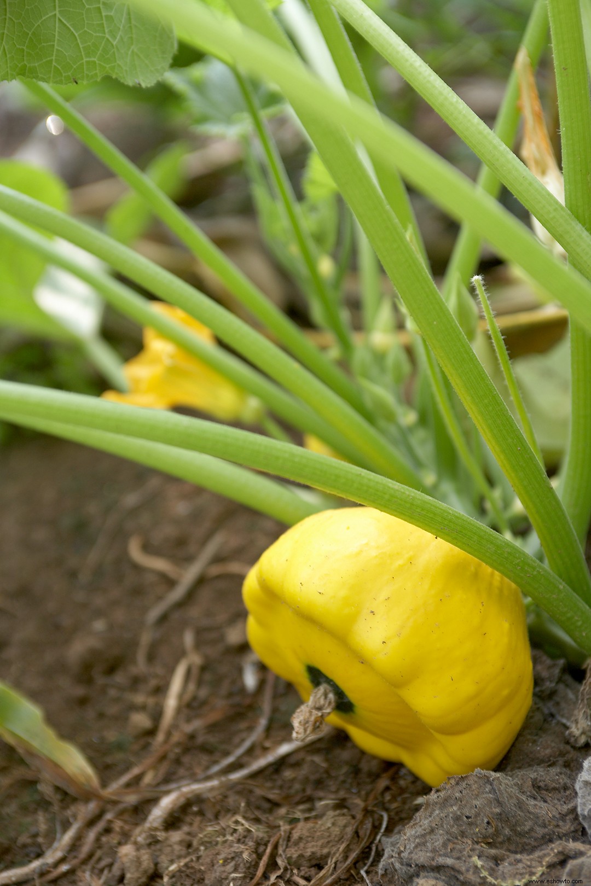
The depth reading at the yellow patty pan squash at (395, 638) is 39.3 centimeters.
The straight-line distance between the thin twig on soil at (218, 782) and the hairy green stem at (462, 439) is 16.5 centimeters.
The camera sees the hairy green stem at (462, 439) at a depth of 44.3 centimeters.
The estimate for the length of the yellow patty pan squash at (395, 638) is 10.6 centimeters.
